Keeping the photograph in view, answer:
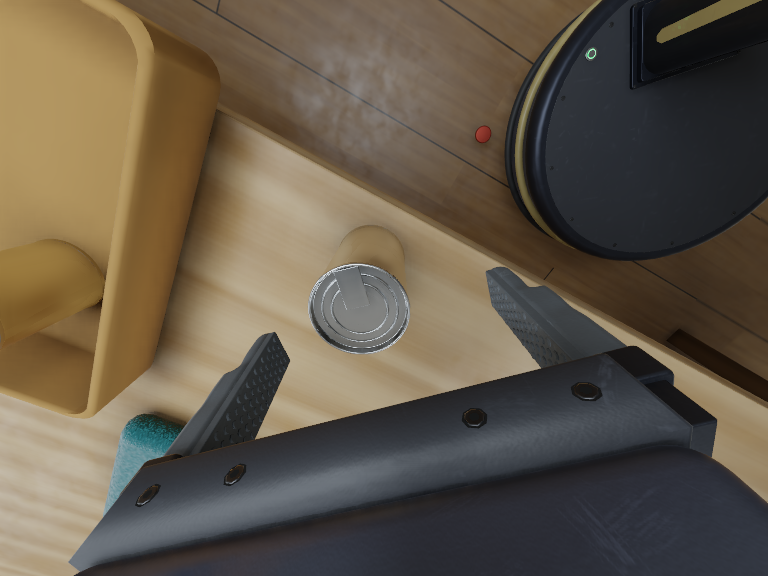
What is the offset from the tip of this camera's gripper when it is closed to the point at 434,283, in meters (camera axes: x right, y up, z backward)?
(0.046, 0.020, -0.111)

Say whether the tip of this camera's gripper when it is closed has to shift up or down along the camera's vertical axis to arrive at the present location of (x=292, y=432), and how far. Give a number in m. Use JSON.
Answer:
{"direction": "down", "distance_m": 0.017}

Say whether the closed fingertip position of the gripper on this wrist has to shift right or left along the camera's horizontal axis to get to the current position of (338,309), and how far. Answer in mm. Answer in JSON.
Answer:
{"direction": "left", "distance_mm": 25}

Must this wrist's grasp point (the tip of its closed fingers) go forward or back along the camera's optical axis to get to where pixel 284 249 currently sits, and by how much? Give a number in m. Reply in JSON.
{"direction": "forward", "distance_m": 0.103}

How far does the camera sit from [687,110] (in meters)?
0.601

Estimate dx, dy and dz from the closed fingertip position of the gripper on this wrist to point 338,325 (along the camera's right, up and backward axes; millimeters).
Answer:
(-26, -6, -20)

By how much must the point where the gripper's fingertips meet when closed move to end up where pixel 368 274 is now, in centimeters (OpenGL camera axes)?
(-0.7, 2.3, -0.6)

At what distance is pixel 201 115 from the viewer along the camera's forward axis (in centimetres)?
20.1

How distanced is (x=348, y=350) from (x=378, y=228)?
0.107 meters

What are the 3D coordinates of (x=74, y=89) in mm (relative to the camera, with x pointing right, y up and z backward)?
(-217, 139, -210)

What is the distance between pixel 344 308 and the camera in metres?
0.171

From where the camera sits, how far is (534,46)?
30.37 inches

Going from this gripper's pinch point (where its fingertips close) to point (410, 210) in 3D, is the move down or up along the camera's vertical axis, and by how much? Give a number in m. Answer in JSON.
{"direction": "up", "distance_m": 0.084}

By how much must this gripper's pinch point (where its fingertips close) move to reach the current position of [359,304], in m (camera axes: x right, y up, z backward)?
(-0.013, 0.006, -0.012)

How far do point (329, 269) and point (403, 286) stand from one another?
41 mm

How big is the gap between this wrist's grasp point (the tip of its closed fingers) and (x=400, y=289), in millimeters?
20

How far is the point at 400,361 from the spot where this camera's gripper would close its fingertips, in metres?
0.158

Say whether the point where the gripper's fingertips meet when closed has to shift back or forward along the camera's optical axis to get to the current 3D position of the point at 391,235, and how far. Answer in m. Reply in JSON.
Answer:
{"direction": "forward", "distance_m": 0.085}

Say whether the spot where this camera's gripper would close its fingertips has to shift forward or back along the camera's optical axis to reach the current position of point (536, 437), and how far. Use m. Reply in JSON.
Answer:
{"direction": "back", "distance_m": 0.105}

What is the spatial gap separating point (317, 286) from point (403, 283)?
4.8cm
